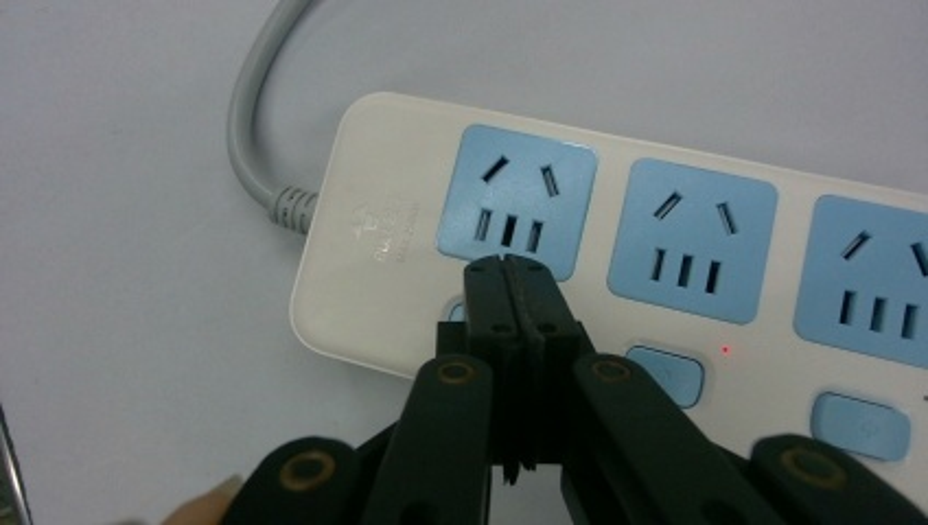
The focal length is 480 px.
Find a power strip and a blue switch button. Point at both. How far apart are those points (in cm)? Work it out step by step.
Power strip: pixel (738, 267), depth ≈ 10.9 cm
Blue switch button: pixel (675, 370), depth ≈ 10.8 cm
Offset in the image plane ≈ 2.8 cm
Depth offset = 10.9 - 10.8 = 0.1 cm
Straight-line distance = sqrt(offset in the image plane^2 + depth offset^2) = sqrt(2.8^2 + 0.1^2) = 2.8 cm
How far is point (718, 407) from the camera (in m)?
0.11
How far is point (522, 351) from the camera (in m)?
0.08
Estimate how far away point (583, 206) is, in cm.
11.5
